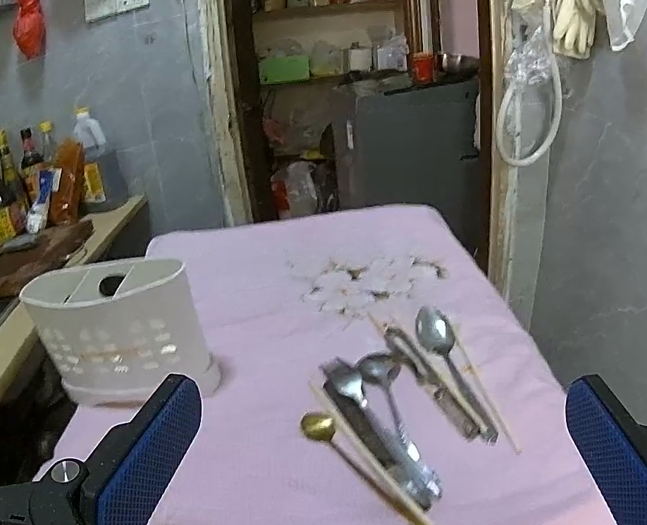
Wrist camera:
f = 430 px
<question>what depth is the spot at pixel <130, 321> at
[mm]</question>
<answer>Roughly 350 mm.</answer>
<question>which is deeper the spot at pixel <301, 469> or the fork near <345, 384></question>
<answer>The fork near <345, 384> is further away.</answer>
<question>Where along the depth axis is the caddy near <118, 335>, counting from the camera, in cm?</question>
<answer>Roughly 35.4 cm.</answer>
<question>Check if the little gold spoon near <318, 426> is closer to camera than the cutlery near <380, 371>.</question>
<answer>Yes.</answer>
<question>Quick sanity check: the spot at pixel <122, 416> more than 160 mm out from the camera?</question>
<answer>Yes.</answer>
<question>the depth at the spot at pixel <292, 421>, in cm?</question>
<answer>Close to 35.7 cm.</answer>
